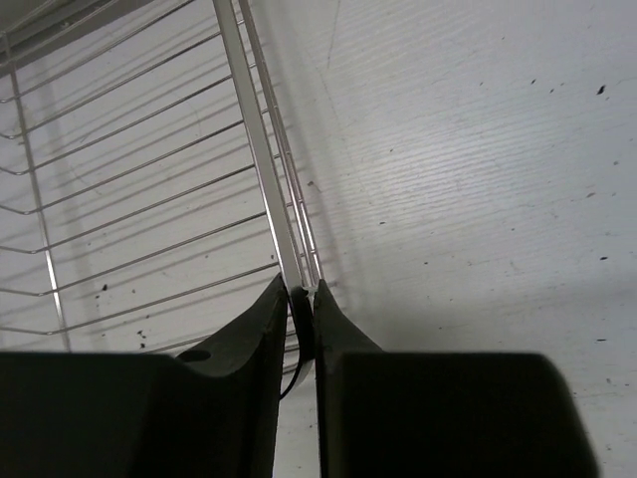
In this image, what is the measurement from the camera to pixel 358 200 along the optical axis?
0.790 ft

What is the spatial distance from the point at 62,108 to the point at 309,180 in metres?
0.225

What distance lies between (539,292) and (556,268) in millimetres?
15

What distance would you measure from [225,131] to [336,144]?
0.081 metres

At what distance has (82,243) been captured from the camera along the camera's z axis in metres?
0.305

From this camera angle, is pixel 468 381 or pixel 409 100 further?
pixel 409 100

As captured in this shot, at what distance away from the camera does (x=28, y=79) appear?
0.328 m

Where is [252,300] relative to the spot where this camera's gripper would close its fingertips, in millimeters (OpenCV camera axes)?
(-38, 20, 111)

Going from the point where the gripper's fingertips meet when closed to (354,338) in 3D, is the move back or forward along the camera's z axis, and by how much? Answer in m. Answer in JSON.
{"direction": "back", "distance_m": 0.059}

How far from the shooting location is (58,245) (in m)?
0.312

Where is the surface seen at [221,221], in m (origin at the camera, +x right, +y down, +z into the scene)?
(-0.067, -0.016, 0.269)

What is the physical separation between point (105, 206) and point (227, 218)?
0.108 m

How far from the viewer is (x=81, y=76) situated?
0.310m

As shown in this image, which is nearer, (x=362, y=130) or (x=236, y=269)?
(x=362, y=130)

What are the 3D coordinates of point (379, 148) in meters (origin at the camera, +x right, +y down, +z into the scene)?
(0.037, -0.059, 0.238)

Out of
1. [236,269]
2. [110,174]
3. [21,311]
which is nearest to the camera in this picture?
[236,269]

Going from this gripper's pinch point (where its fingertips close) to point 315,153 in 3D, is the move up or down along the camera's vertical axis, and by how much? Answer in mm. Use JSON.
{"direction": "up", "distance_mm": 75}

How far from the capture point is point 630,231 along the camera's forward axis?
0.198 metres

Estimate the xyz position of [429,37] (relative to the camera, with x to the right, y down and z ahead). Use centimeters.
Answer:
(6.6, -12.4, 23.0)

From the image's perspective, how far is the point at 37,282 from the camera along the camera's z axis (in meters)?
0.318

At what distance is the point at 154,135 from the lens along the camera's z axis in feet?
0.942

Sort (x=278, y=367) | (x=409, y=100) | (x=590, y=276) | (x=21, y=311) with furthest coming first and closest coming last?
(x=21, y=311)
(x=409, y=100)
(x=590, y=276)
(x=278, y=367)

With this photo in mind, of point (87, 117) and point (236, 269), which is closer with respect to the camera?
point (236, 269)

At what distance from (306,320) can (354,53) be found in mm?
184

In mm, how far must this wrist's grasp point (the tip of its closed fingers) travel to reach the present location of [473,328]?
121

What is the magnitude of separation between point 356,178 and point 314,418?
15.4cm

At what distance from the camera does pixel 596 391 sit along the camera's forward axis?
0.201 metres
